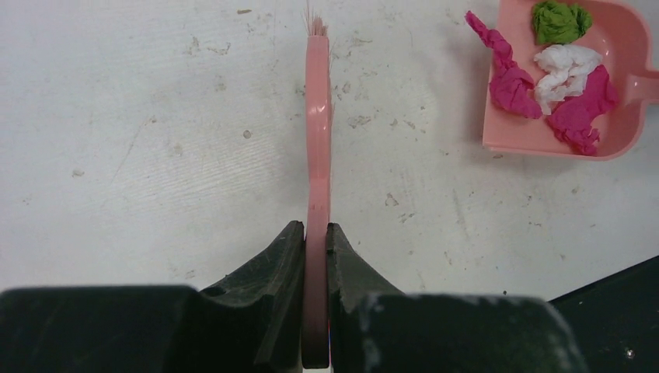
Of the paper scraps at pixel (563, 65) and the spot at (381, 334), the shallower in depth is the spot at (381, 334).
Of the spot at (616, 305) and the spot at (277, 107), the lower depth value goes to the spot at (277, 107).
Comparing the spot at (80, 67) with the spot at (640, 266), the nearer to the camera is the spot at (80, 67).
